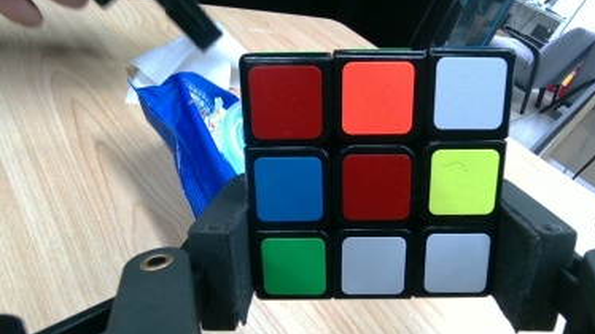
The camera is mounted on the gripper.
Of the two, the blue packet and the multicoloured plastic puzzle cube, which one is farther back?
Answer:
blue packet
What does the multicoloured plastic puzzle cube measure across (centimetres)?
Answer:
5.7
